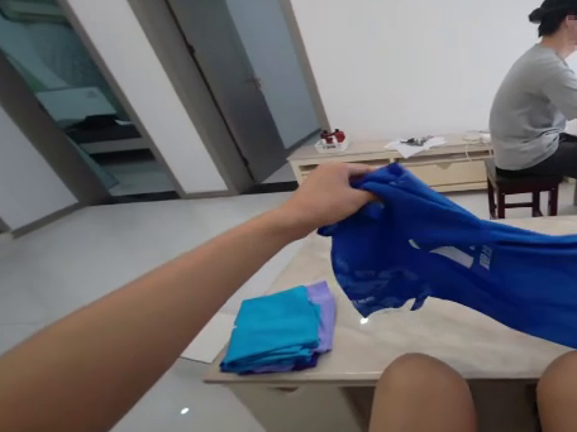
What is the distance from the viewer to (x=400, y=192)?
1.347 feet

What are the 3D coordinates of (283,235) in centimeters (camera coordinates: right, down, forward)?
(-0.3, 2.4, 37.2)

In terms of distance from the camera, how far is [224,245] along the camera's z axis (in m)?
0.33

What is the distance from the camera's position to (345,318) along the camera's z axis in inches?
34.27

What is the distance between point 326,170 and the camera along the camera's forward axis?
43.1 centimetres

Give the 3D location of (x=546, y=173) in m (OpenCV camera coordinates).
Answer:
(1.002, -0.233, 1.354)

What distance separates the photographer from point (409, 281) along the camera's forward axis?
1.799ft

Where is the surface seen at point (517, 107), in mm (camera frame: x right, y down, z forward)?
(833, -554, 1307)

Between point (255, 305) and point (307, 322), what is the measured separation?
0.14 metres

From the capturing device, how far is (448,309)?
0.82 m

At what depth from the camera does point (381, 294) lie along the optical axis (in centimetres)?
60.6

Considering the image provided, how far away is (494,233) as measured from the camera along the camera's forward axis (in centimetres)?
44.1

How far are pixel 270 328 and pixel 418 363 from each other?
1.332 feet

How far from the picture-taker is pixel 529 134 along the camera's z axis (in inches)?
52.51
